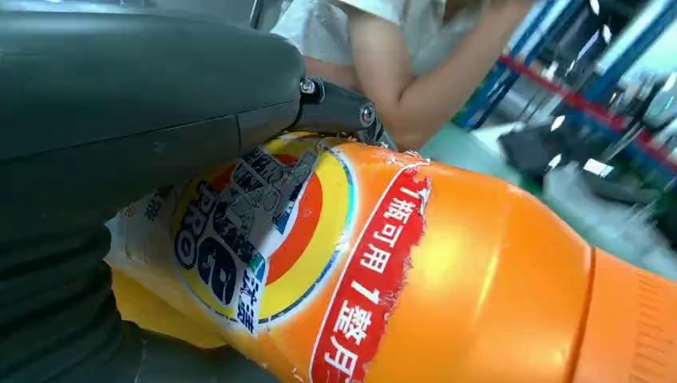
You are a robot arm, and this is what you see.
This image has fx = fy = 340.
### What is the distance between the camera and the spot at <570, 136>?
Approx. 70.6 centimetres.

